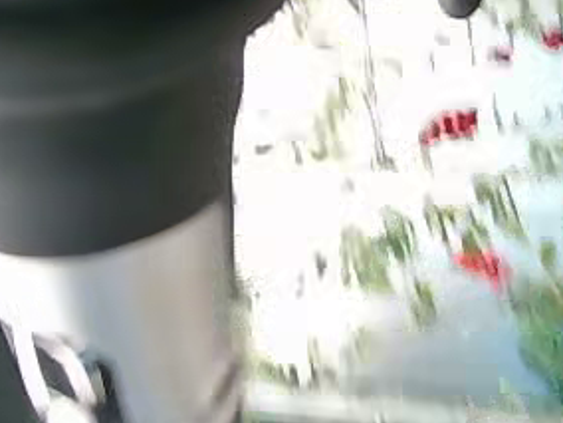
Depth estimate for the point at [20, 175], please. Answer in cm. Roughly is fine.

About 13 centimetres.

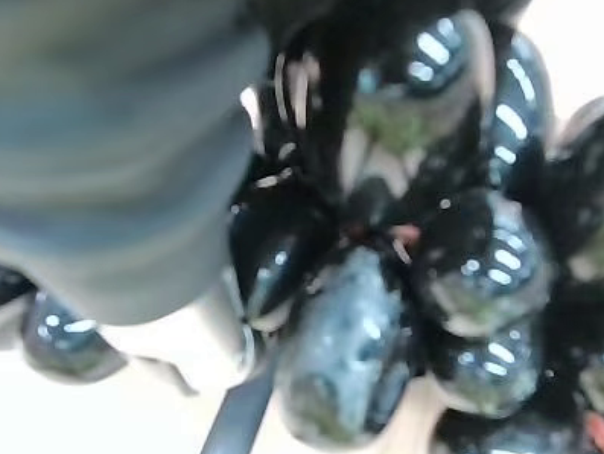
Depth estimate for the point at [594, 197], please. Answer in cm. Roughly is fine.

About 7 centimetres.

